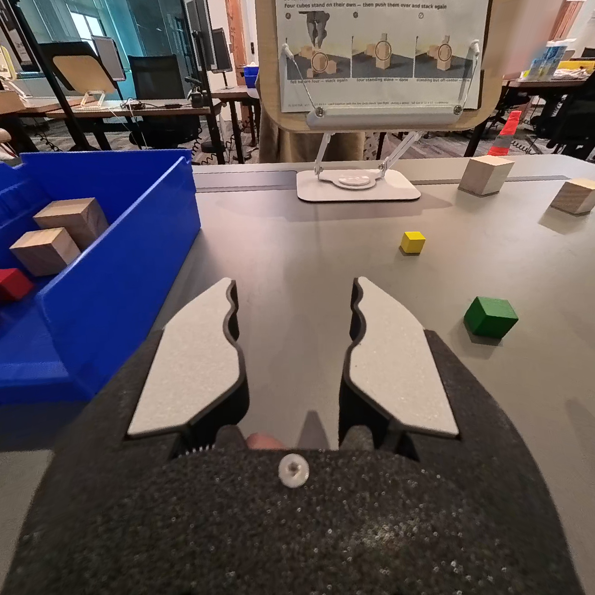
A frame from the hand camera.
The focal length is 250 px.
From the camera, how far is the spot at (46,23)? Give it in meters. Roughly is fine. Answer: Approximately 4.33 meters
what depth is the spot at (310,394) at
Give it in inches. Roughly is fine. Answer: Approximately 7 inches
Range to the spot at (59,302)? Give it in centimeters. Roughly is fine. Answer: Approximately 13 centimeters
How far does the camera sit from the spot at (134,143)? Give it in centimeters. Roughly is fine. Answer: Approximately 226 centimeters
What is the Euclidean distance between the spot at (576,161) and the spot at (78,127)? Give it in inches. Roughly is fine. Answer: Approximately 60 inches
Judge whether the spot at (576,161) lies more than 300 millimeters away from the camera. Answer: Yes
